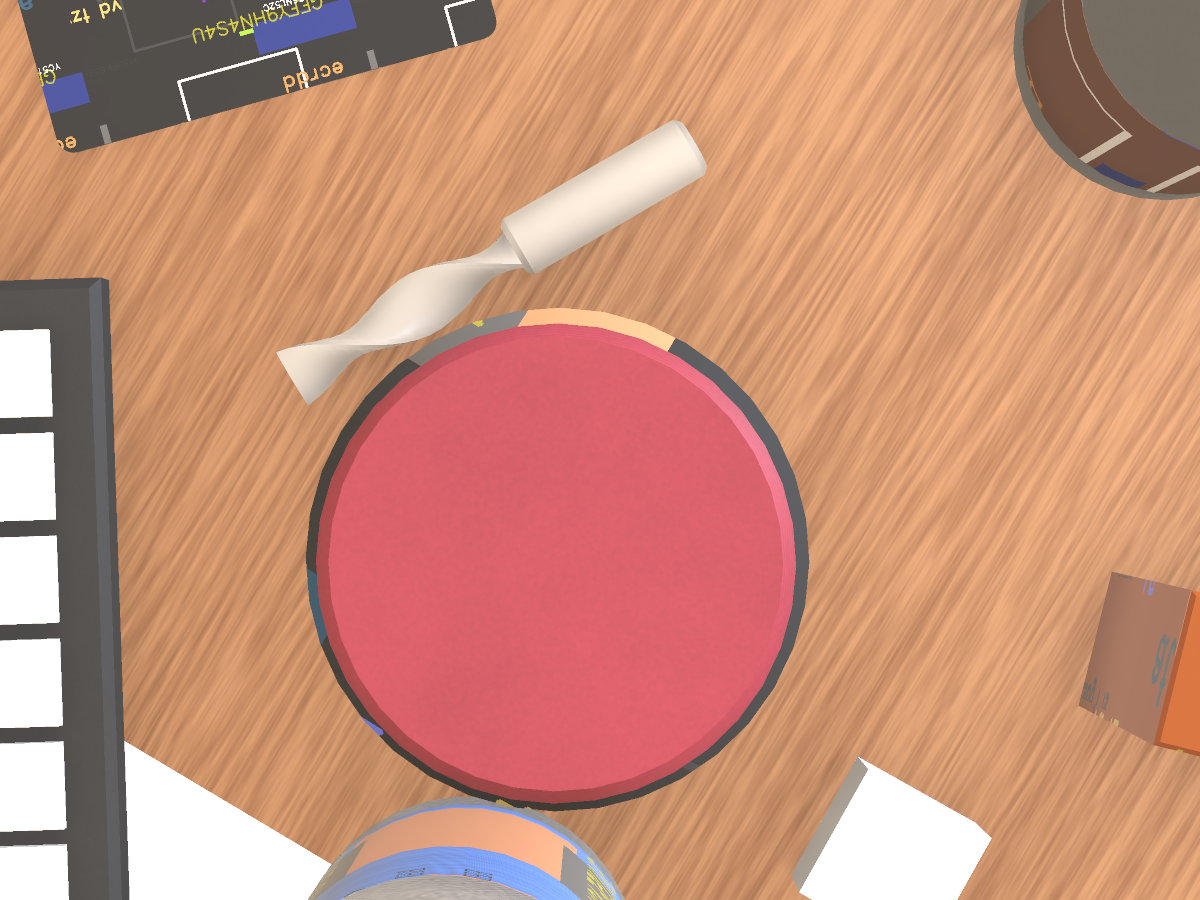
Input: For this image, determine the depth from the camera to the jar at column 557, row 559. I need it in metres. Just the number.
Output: 0.495
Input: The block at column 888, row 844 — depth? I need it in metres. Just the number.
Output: 0.610
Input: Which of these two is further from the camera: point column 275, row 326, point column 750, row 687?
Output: point column 275, row 326
